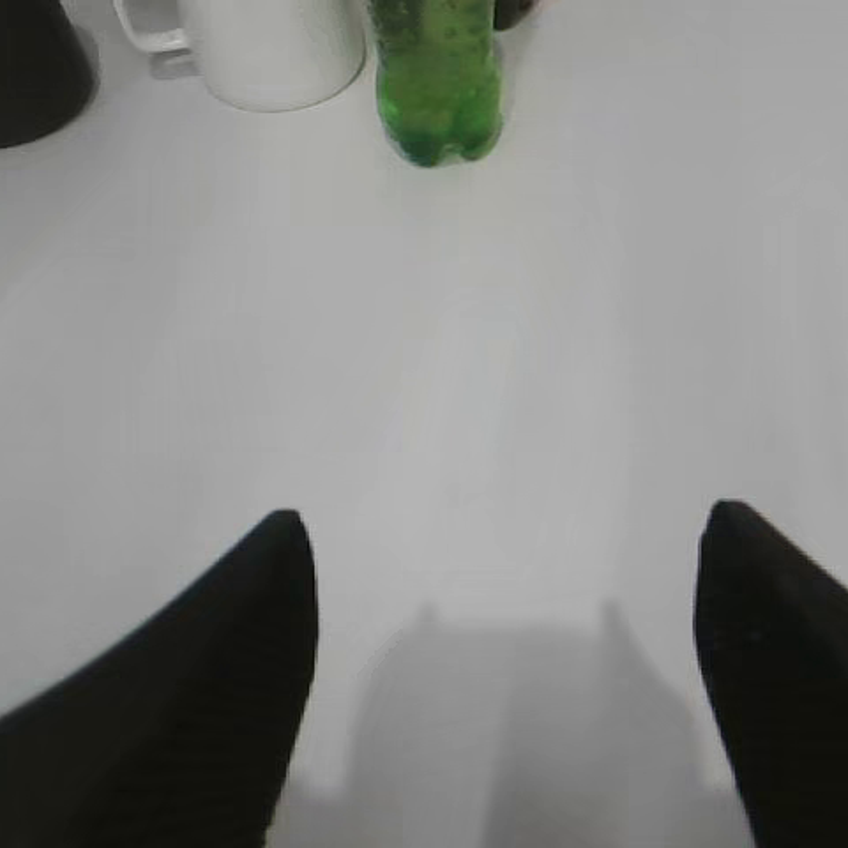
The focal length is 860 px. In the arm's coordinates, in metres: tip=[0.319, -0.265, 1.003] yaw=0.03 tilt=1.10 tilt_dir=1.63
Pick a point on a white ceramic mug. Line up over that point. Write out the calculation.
White ceramic mug: at (271, 50)
Where the gripper would land: (531, 826)
Error right in the picture ≈ -0.110 m
Error up in the picture ≈ 0.322 m
Picture right, in the arm's axes = (cos(yaw), sin(yaw)) = (cos(0.03), sin(0.03)) = (1.000, 0.030)
Picture up, in the arm's axes = (-sin(yaw), cos(yaw)) = (-0.030, 1.000)
Move = error right × picture right + error up × picture up = -0.110 × (1.000, 0.030) + 0.322 × (-0.030, 1.000) = (-0.120, 0.319) m
Goal = tip + move = (0.319, -0.265) + (-0.120, 0.319) = (0.199, 0.054) m
Length of the move = √((-0.120)² + 0.319²) = 0.341 m
Lined up before moving (within 0.02 m)? 0.341 ≥ 0.02, so no
